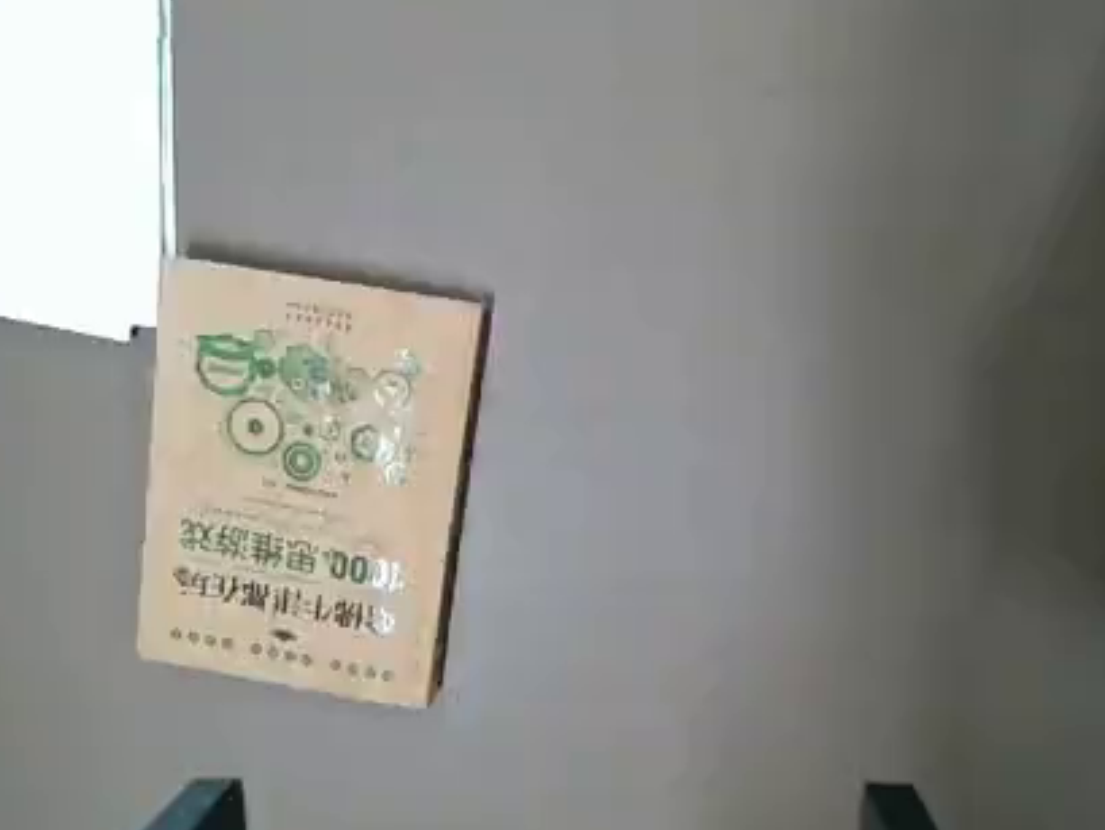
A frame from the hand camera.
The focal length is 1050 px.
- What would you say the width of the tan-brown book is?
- 17.4 cm
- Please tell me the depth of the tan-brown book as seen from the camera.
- 56.3 cm
